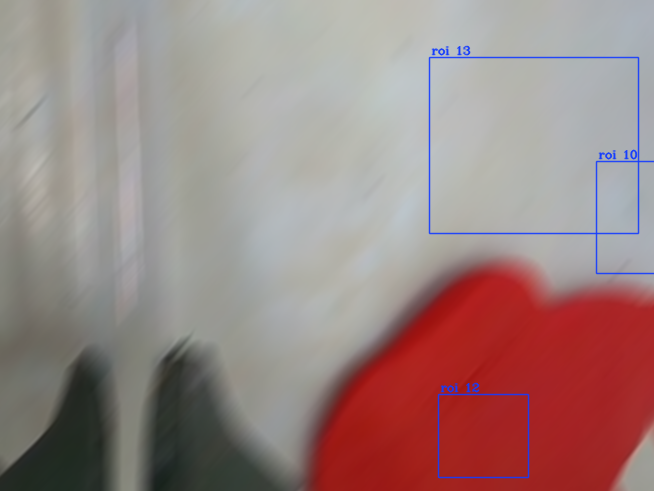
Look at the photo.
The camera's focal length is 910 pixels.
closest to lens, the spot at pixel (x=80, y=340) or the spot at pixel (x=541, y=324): the spot at pixel (x=80, y=340)
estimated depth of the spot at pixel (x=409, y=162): 7.8 in
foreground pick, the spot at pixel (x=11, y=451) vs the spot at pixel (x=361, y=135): the spot at pixel (x=11, y=451)
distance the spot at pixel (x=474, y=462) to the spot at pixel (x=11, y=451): 4.5 in
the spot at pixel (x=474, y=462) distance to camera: 8.6 in
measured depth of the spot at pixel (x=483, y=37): 8.1 in
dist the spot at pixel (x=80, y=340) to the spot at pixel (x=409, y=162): 3.2 in
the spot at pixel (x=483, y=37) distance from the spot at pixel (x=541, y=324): 2.7 in
